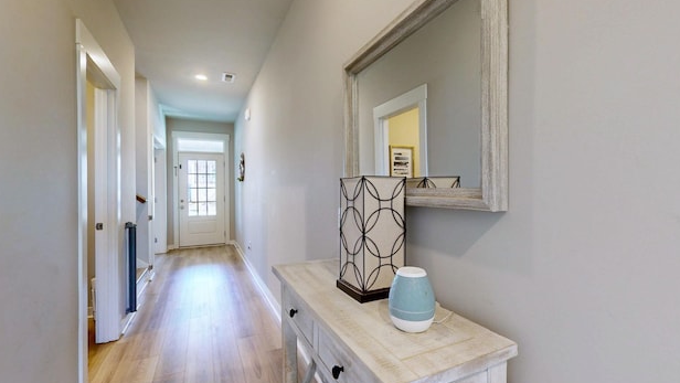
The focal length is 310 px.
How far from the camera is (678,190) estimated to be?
1.57 feet

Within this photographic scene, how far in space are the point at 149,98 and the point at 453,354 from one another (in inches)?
189

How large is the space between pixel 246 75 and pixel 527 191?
13.0 ft

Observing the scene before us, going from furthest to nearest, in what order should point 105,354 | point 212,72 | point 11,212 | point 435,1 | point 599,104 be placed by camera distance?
point 212,72 → point 105,354 → point 11,212 → point 435,1 → point 599,104

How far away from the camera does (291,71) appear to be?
256cm

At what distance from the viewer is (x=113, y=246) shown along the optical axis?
93.8 inches

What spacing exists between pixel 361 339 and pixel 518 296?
0.38m

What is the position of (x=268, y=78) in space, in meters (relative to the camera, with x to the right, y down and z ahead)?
(-0.77, -1.21, 3.35)

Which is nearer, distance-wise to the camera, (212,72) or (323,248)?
(323,248)

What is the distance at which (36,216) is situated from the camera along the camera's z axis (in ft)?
4.10

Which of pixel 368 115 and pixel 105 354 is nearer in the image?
pixel 368 115

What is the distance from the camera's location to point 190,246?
6404mm

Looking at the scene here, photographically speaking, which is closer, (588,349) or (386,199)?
(588,349)

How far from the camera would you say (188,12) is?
2.59m

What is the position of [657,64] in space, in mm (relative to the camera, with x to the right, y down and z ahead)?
(510, -204, 499)

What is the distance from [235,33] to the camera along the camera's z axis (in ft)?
9.64

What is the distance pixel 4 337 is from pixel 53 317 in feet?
1.20

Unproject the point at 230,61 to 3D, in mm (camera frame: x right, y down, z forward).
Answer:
(-1269, -1504, 3583)

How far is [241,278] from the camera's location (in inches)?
164

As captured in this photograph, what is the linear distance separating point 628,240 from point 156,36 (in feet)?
12.2

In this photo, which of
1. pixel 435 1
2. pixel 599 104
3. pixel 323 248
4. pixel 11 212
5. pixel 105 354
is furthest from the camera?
pixel 105 354

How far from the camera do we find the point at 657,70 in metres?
0.50

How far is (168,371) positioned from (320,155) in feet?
5.74
